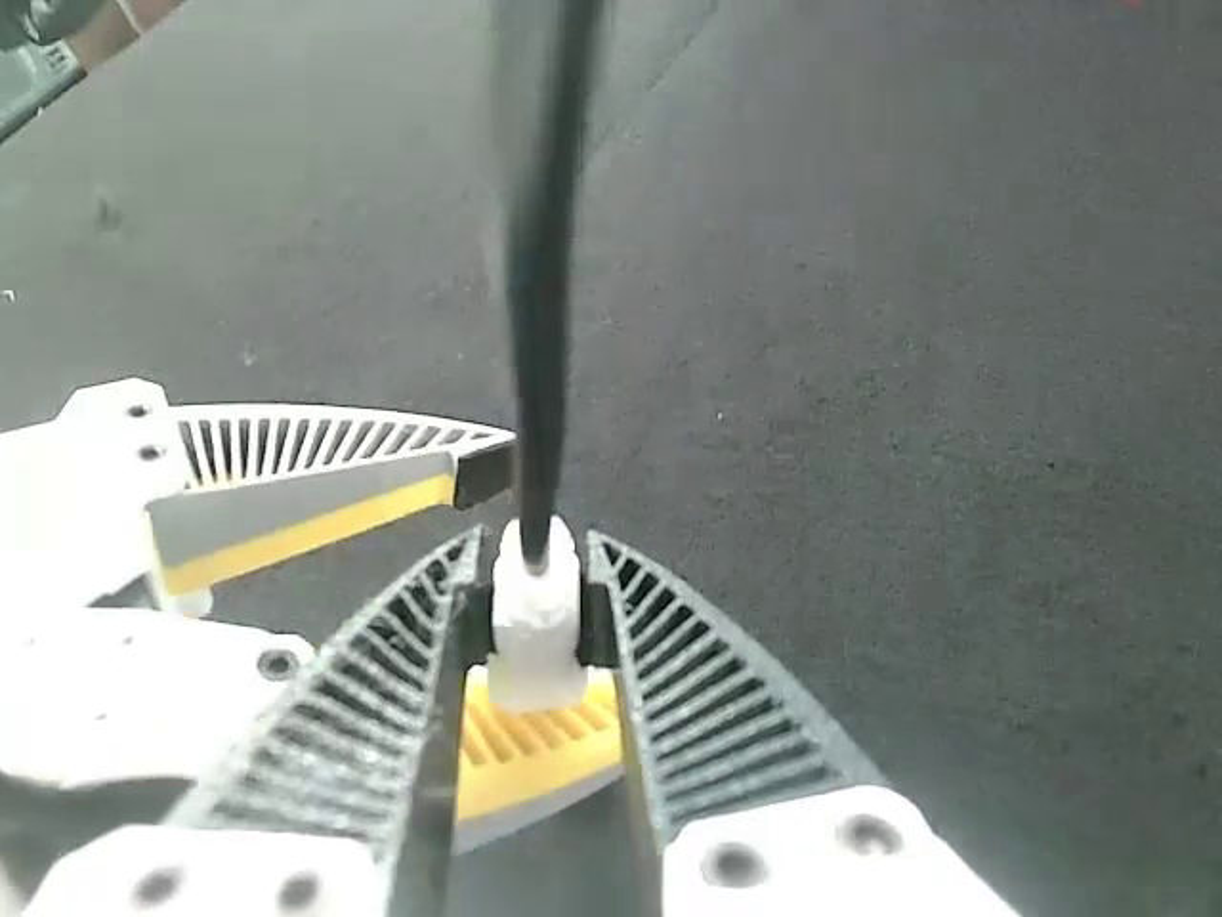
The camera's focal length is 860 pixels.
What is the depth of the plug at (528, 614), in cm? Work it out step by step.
Real span ~ 1.2 cm
Edges: (491, 617), (579, 611)
Span in pixels = sqrt((579 - 491)**2 + (617 - 611)**2) = 88 px
Distance = focal length * real span / span in pixels = 860 * 1.2 / 88 = 11.7 cm
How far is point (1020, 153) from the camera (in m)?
0.311
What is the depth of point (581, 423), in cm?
28.9
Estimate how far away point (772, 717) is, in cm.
9.2
